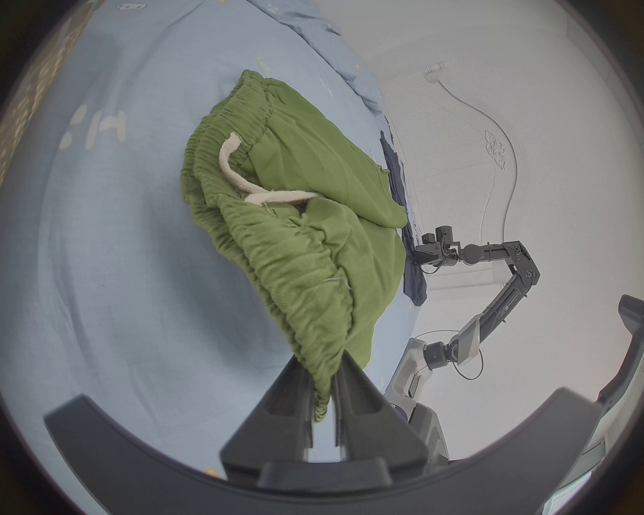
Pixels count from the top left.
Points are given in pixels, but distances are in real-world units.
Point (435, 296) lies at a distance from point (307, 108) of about 1.000 m.
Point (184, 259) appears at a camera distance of 0.088 m.
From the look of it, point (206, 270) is 0.098 m from the camera.
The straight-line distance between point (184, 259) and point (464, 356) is 0.637 m.
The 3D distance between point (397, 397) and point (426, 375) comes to 0.240 m.
